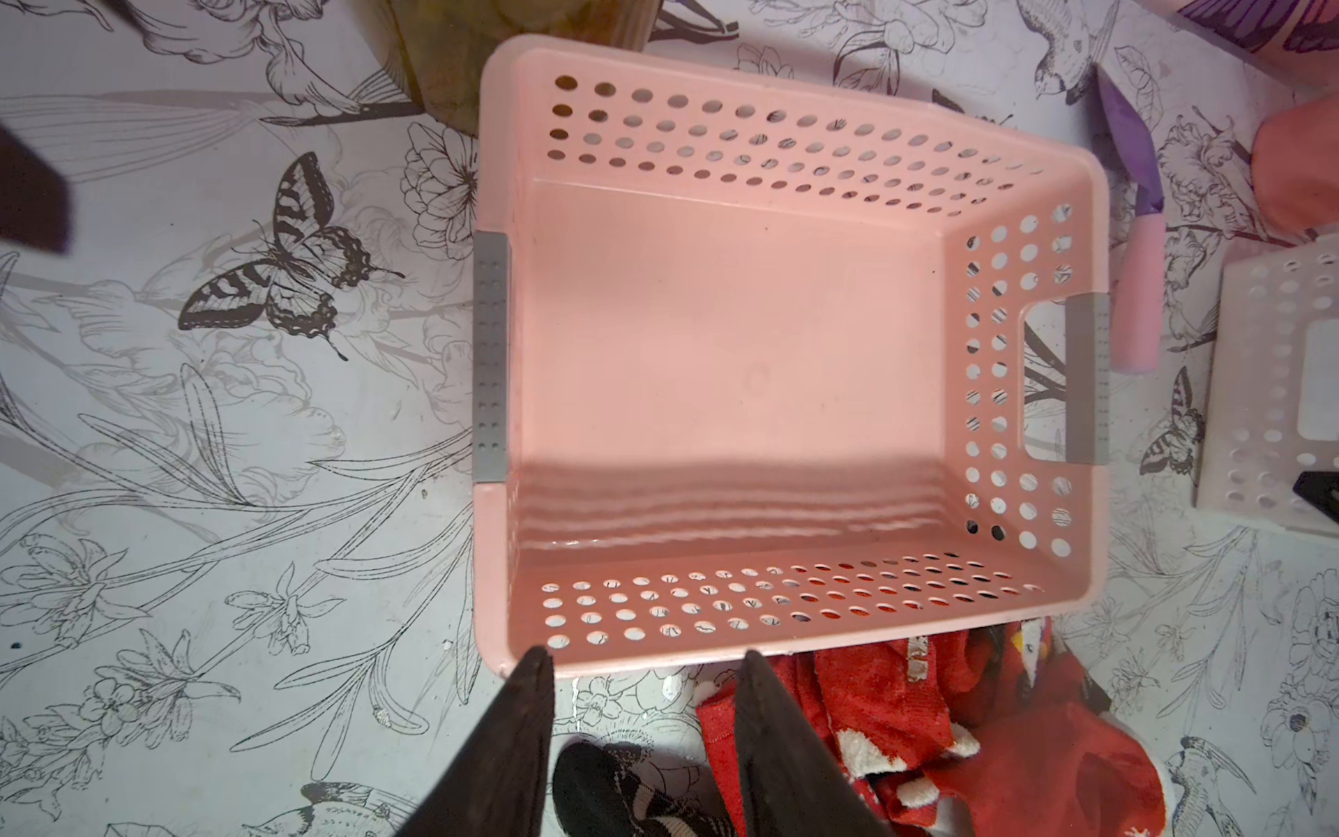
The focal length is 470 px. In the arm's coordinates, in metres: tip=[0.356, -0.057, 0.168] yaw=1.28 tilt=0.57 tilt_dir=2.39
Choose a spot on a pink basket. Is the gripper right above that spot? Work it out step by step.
Pink basket: pixel (764, 257)
Where the gripper would land: (566, 525)
Gap right in the picture ≈ 0.113 m
Gap up in the picture ≈ 0.140 m
Picture right, in the arm's axes = (cos(yaw), sin(yaw)) = (cos(1.28), sin(1.28)) = (0.287, 0.958)
Picture up, in the arm's axes = (-sin(yaw), cos(yaw)) = (-0.958, 0.287)
Move = gap right × picture right + gap up × picture up = 0.113 × (0.287, 0.958) + 0.140 × (-0.958, 0.287) = (-0.102, 0.148) m
Goal = tip + move = (0.356, -0.057) + (-0.102, 0.148) = (0.254, 0.091) m
Distance to move = √((-0.102)² + 0.148²) = 0.180 m
Lined up (within 0.02 m)? 0.180 ≥ 0.02, so no
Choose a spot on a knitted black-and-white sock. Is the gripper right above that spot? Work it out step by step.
Knitted black-and-white sock: pixel (607, 803)
Where the gripper would land: (566, 525)
Gap right in the picture ≈ 0.018 m
Gap up in the picture ≈ -0.124 m
Picture right, in the arm's axes = (cos(yaw), sin(yaw)) = (cos(1.28), sin(1.28)) = (0.287, 0.958)
Picture up, in the arm's axes = (-sin(yaw), cos(yaw)) = (-0.958, 0.287)
Move = gap right × picture right + gap up × picture up = 0.018 × (0.287, 0.958) + (-0.124) × (-0.958, 0.287) = (0.124, -0.018) m
Goal = tip + move = (0.356, -0.057) + (0.124, -0.018) = (0.480, -0.075) m
Distance to move = √(0.124² + (-0.018)²) = 0.125 m
Lined up (within 0.02 m)? 0.125 ≥ 0.02, so no
